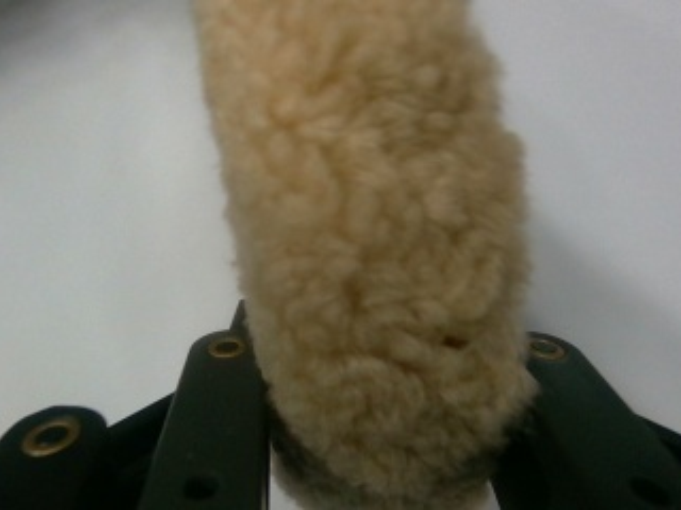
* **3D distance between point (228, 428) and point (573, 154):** 17.2cm
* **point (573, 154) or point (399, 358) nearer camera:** Point (399, 358)
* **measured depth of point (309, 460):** 6.8cm
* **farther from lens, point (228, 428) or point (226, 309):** Point (226, 309)
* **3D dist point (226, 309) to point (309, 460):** 10.6cm
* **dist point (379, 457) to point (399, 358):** 1.5cm
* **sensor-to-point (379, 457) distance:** 6.5cm
